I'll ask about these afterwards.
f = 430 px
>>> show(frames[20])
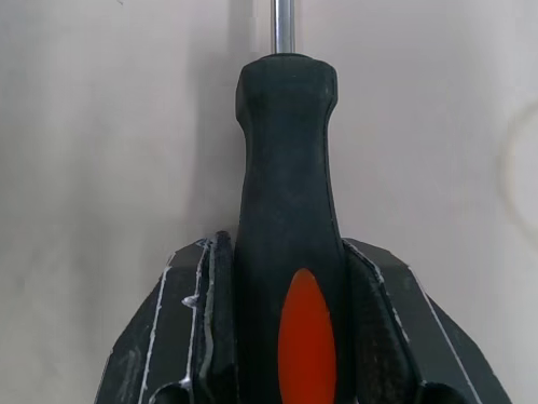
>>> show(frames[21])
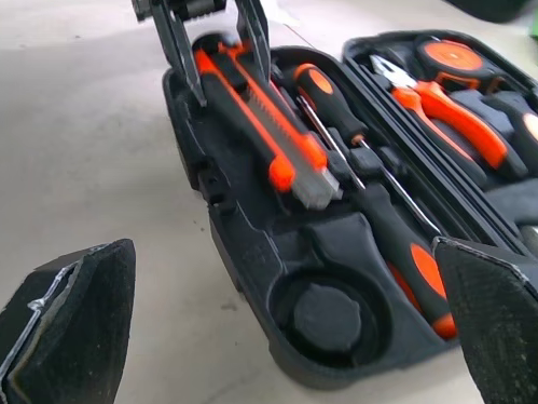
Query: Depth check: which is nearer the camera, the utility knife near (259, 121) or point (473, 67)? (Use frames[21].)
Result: the utility knife near (259, 121)
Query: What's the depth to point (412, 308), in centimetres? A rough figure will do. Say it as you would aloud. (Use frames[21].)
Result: twenty-one centimetres
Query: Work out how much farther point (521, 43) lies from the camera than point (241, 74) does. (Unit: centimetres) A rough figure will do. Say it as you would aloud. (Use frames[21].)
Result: nineteen centimetres
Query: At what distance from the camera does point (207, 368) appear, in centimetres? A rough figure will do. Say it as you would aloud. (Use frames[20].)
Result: six centimetres
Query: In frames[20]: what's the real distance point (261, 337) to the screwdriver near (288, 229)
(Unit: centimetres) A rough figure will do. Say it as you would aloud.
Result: two centimetres
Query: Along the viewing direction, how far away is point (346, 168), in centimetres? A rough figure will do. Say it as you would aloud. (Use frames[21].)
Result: twenty-seven centimetres
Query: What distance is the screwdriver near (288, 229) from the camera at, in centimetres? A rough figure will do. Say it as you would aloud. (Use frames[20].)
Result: nine centimetres
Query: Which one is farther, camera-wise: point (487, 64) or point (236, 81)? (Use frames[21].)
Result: point (487, 64)
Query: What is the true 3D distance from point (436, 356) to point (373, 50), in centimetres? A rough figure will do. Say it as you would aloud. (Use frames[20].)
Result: eight centimetres
